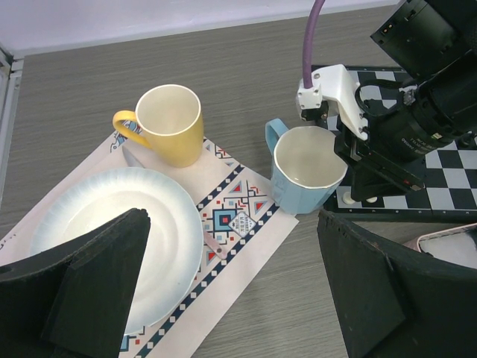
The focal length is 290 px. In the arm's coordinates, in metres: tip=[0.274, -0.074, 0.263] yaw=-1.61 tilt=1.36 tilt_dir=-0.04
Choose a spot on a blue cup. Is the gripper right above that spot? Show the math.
Blue cup: pixel (308, 171)
Spot straight below the gripper: (236, 286)
Offset right in the image ≈ 0.100 m
Offset up in the image ≈ 0.144 m
Image right, in the arm's axes = (cos(yaw), sin(yaw)) = (cos(-1.61), sin(-1.61)) = (-0.039, -0.999)
Image up, in the arm's axes = (-sin(yaw), cos(yaw)) = (0.999, -0.039)
Move = offset right × image right + offset up × image up = 0.100 × (-0.039, -0.999) + 0.144 × (0.999, -0.039) = (0.140, -0.106) m
New position = tip + move = (0.274, -0.074) + (0.140, -0.106) = (0.414, -0.180) m
Distance to move = √(0.140² + (-0.106)²) = 0.176 m
Lined up (within 0.02 m)? 0.176 ≥ 0.02, so no
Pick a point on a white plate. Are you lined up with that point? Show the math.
White plate: pixel (108, 193)
Spot straight below the gripper: (236, 286)
Offset right in the image ≈ -0.174 m
Offset up in the image ≈ 0.118 m
Image right, in the arm's axes = (cos(yaw), sin(yaw)) = (cos(-1.61), sin(-1.61)) = (-0.039, -0.999)
Image up, in the arm's axes = (-sin(yaw), cos(yaw)) = (0.999, -0.039)
Move = offset right × image right + offset up × image up = -0.174 × (-0.039, -0.999) + 0.118 × (0.999, -0.039) = (0.125, 0.169) m
New position = tip + move = (0.274, -0.074) + (0.125, 0.169) = (0.399, 0.095) m
Distance to move = √(0.125² + 0.169²) = 0.210 m
Lined up (within 0.02 m)? 0.210 ≥ 0.02, so no
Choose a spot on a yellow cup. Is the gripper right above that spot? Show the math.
Yellow cup: pixel (168, 113)
Spot straight below the gripper: (236, 286)
Offset right in the image ≈ -0.095 m
Offset up in the image ≈ 0.222 m
Image right, in the arm's axes = (cos(yaw), sin(yaw)) = (cos(-1.61), sin(-1.61)) = (-0.039, -0.999)
Image up, in the arm's axes = (-sin(yaw), cos(yaw)) = (0.999, -0.039)
Move = offset right × image right + offset up × image up = -0.095 × (-0.039, -0.999) + 0.222 × (0.999, -0.039) = (0.225, 0.086) m
New position = tip + move = (0.274, -0.074) + (0.225, 0.086) = (0.499, 0.012) m
Distance to move = √(0.225² + 0.086²) = 0.241 m
Lined up (within 0.02 m)? 0.241 ≥ 0.02, so no
